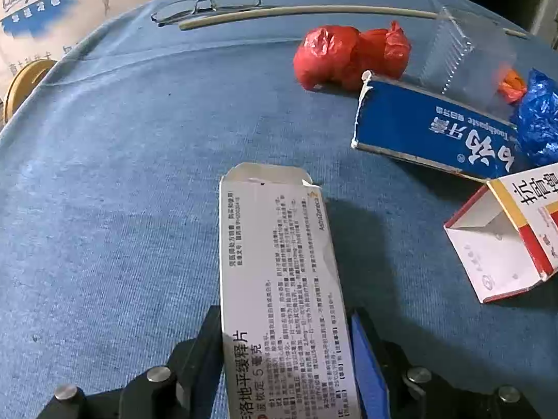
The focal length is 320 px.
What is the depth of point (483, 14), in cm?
39.8
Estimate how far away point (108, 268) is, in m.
0.14
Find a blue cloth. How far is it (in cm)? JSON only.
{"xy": [105, 189], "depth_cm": 16.5}
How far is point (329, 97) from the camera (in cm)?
20.7
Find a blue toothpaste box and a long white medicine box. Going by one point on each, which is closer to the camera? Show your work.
Blue toothpaste box: pixel (433, 127), depth ≈ 13.5 cm
Long white medicine box: pixel (281, 308), depth ≈ 11.1 cm
Depths: 11.1 < 13.5
Closer to the camera: long white medicine box
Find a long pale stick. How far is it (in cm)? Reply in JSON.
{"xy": [311, 10], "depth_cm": 30.3}
